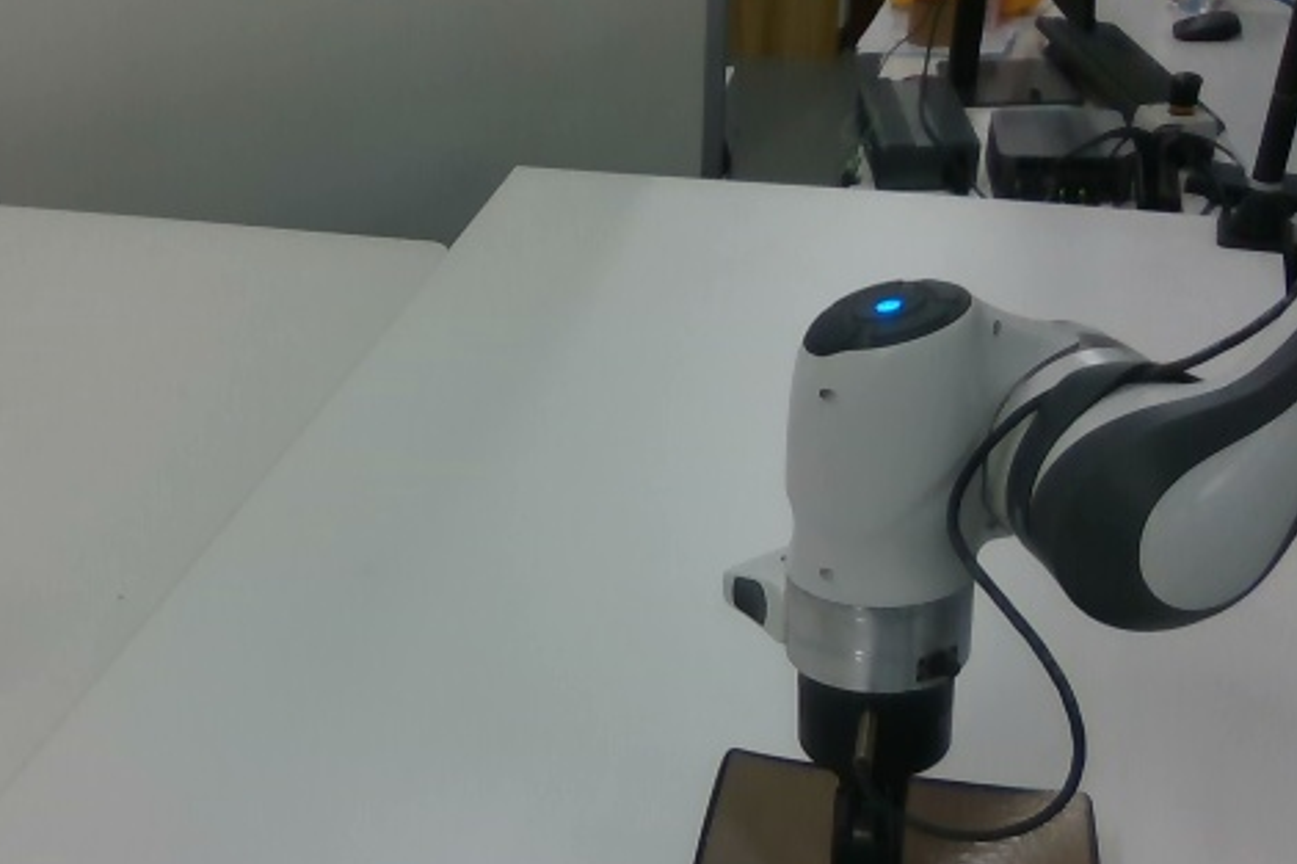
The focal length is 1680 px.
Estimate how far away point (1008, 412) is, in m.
0.75
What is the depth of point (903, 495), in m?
0.74
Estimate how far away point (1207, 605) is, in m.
0.69
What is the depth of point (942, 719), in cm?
82.0
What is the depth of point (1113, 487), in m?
0.68
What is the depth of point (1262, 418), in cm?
66.8
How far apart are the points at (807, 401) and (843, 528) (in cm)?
6.0
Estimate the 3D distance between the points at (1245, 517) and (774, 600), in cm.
22.3
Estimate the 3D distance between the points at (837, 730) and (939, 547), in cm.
10.9
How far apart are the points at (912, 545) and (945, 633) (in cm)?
5.3
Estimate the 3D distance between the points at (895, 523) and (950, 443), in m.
0.04
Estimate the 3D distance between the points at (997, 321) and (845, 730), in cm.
20.5
